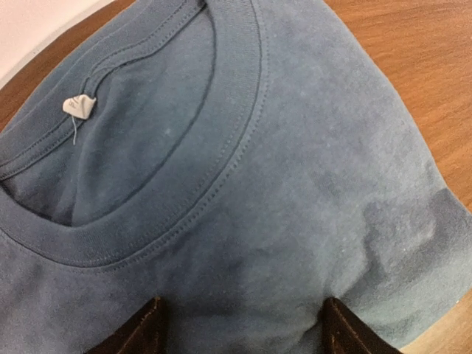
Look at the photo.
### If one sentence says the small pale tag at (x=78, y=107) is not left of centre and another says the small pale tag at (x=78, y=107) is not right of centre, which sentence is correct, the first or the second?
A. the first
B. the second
B

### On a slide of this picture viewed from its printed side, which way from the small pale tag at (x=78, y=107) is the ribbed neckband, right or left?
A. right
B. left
A

